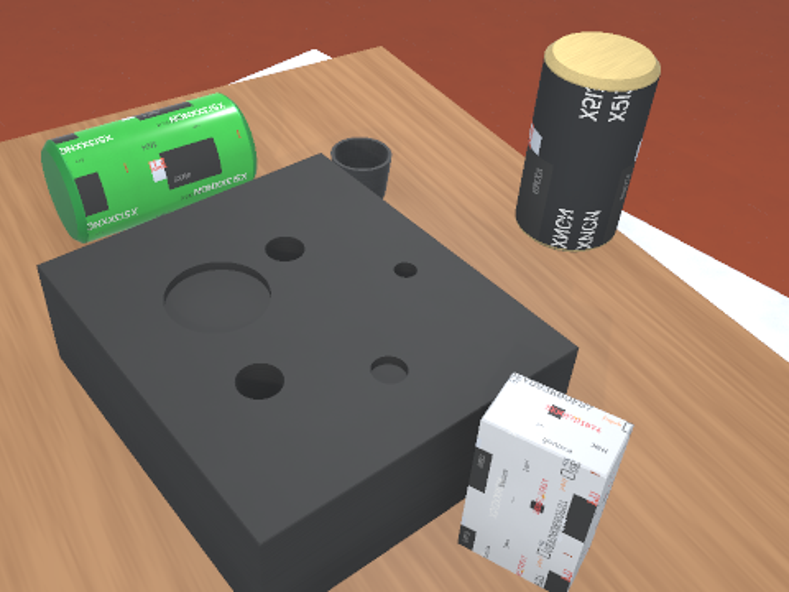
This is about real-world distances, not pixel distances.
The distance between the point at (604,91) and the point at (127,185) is 280mm.
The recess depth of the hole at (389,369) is 5mm.
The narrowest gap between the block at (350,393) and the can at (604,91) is 108mm.
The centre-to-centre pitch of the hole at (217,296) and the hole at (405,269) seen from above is 96mm.
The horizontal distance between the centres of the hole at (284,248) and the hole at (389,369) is 99mm.
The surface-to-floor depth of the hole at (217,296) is 5mm.
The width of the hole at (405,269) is 12mm.
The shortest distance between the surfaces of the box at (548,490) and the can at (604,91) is 198mm.
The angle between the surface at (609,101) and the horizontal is 90°.
